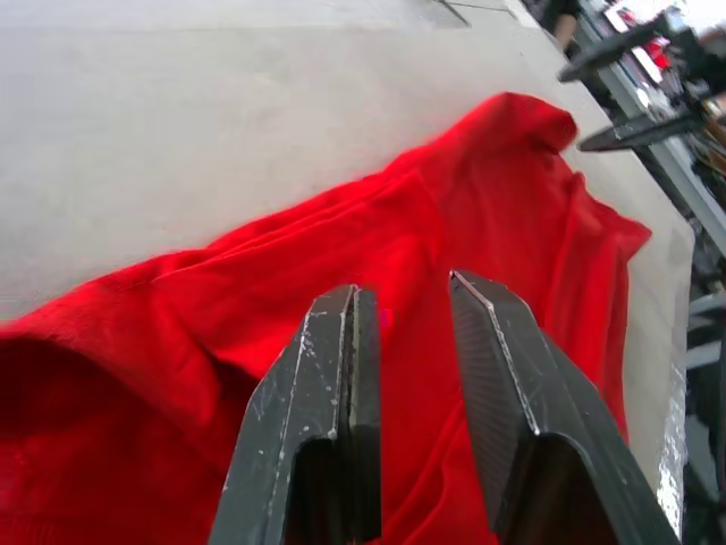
Prompt: the camera and pixel (473, 220) less than 400 millimetres apart? (yes/no)
Response: yes

Prompt: Need the closer of pixel (646, 418) and pixel (222, 379) to the camera.
Response: pixel (222, 379)

Prompt: pixel (404, 31) or pixel (28, 346) nearer to camera
Response: pixel (28, 346)

Prompt: Which is closer to the camera if you compare pixel (463, 65) and pixel (425, 215)?
Response: pixel (425, 215)

Prompt: Determine the distance from pixel (222, 379) to pixel (404, 31). Answer in mm.
Response: 312 millimetres

